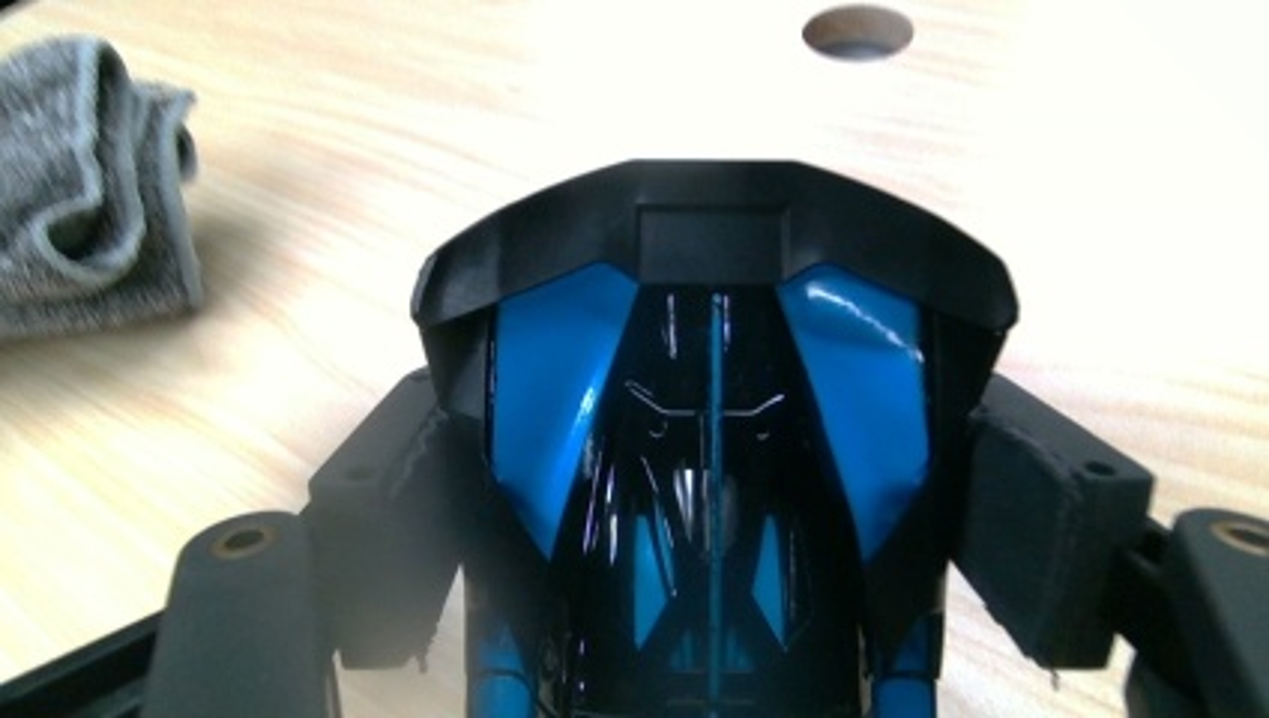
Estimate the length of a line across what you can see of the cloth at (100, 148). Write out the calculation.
Actual size ≈ 9.8 cm
Endpoints: (100, 40), (100, 327)
Apparent size = 327 - 40 = 287 px
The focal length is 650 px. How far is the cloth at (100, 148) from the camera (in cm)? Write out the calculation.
Depth = focal length · actual size / apparent size = 650 · 9.8 / 287 = 22.2 cm
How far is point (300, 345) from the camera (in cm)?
22.9
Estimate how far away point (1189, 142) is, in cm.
23.3
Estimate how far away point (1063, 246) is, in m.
0.213
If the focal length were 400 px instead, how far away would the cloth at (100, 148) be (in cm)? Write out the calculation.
Depth = focal length · actual size / apparent size = 400 · 9.8 / 287 = 13.7 cm
